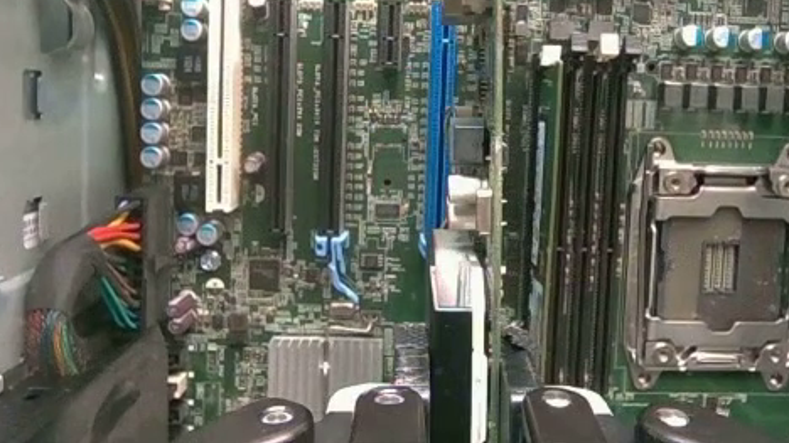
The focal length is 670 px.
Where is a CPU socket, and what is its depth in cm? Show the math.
Pixel: (719, 250)
Endpoints: (714, 370), (722, 165)
Apparent span = √((722 - 714)² + (370 - 165)²) = 205 px
Actual span ≈ 8.4 cm
Depth = focal length × actual span / apparent span = 670 × 8.4 / 205 = 27.5 cm
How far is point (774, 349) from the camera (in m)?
0.266
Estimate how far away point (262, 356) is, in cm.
26.3
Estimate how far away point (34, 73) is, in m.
0.196
